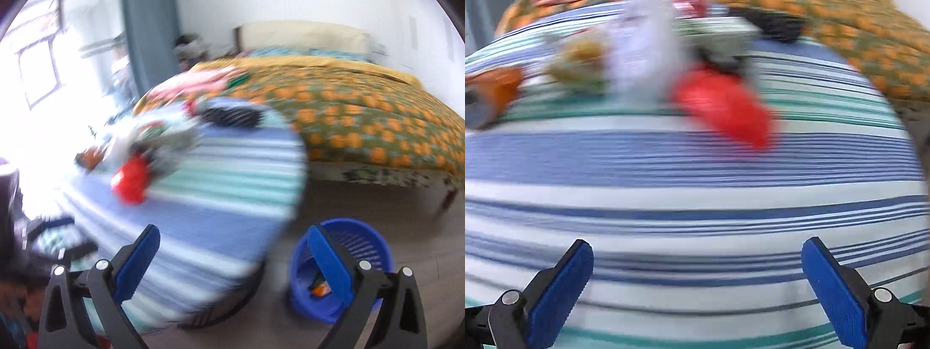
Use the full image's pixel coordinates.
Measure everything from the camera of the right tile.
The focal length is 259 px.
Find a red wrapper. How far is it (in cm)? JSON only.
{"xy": [723, 106], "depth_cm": 15.4}
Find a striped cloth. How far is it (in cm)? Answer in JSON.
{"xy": [656, 185], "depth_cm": 15.5}
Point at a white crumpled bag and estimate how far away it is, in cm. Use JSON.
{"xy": [641, 45], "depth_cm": 15.5}
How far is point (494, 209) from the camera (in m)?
0.133
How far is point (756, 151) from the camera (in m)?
0.176
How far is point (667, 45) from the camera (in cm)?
16.0
